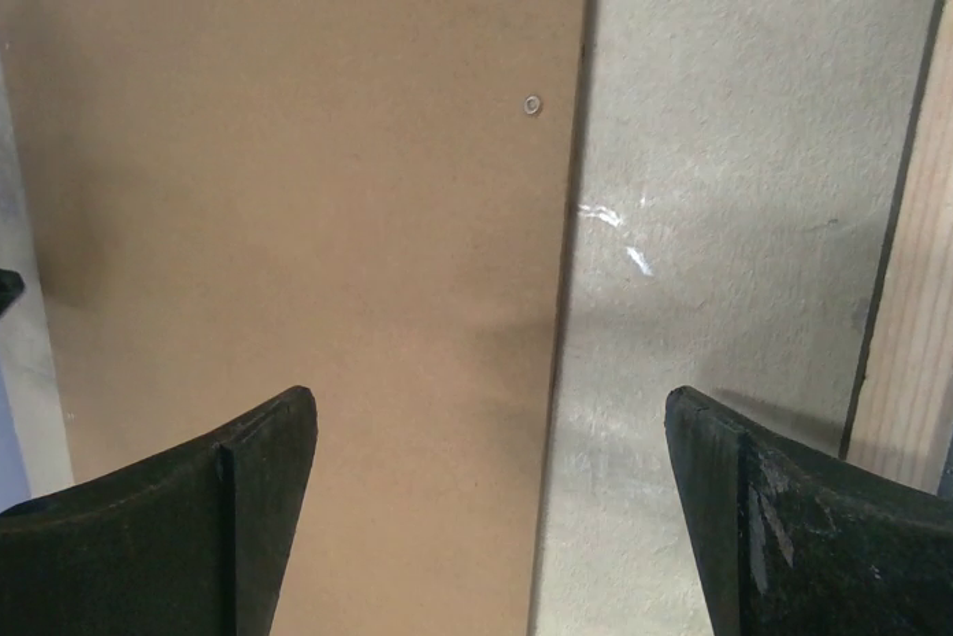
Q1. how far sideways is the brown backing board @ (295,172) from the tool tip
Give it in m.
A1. 0.071 metres left.

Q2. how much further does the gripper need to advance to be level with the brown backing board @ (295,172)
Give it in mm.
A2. 97 millimetres.

